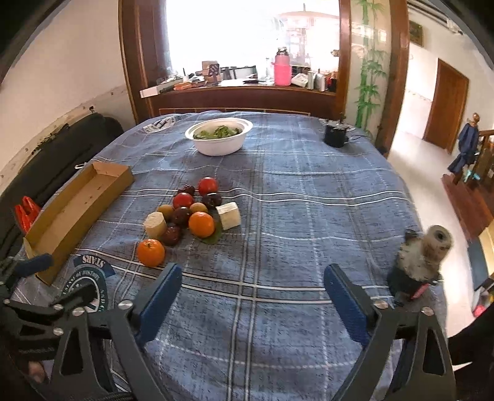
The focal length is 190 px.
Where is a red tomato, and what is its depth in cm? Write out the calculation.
Location: (208, 185)
Endpoints: (197, 188), (217, 182)
Size in pixels = sqrt((217 - 197)^2 + (188 - 182)^2) = 21 px
Actual size ≈ 3.2 cm
Depth = focal length * actual size / size in pixels = 190 * 3.2 / 21 = 29.0 cm
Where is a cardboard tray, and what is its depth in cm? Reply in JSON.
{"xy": [90, 184], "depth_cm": 36.4}
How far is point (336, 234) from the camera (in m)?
0.238
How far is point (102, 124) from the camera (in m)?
0.939
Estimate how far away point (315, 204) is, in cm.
28.1
